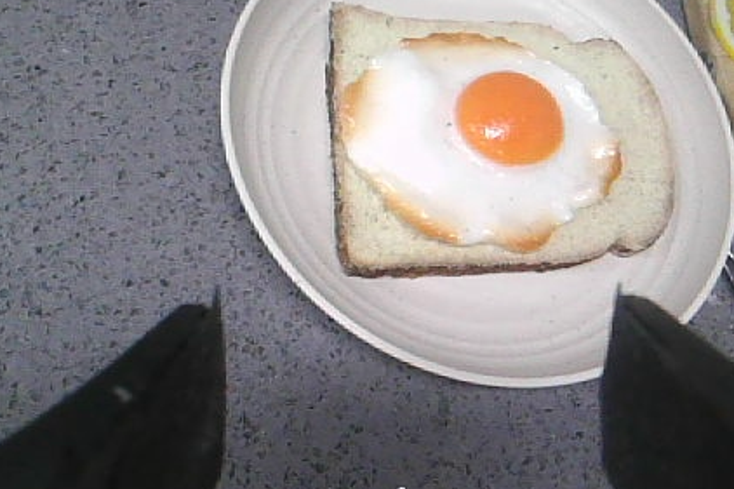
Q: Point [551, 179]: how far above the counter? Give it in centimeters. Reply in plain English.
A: Relative to the counter, the height of point [551, 179] is 2.3 centimeters.
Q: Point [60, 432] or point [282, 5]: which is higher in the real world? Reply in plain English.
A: Of point [60, 432] and point [282, 5], point [60, 432] is higher.
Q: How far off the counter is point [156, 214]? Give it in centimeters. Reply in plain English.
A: Measured up from the counter, point [156, 214] is at 0.0 centimeters.
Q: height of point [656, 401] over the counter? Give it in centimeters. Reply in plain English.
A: Measured up from the counter, point [656, 401] is at 19.7 centimeters.
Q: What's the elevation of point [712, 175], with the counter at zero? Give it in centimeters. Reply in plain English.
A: Point [712, 175] is 1.9 centimeters above the counter.
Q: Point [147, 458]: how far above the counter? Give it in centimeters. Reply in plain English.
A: Measured up from the counter, point [147, 458] is at 19.1 centimeters.
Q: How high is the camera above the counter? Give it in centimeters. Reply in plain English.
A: The lens's height over the counter is 28.5 centimeters.
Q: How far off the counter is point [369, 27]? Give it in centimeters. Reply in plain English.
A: Relative to the counter, the height of point [369, 27] is 2.0 centimeters.
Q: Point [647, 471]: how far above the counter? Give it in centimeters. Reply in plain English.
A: Relative to the counter, the height of point [647, 471] is 19.1 centimeters.
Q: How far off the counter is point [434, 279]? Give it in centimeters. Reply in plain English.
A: Measured up from the counter, point [434, 279] is at 0.0 centimeters.
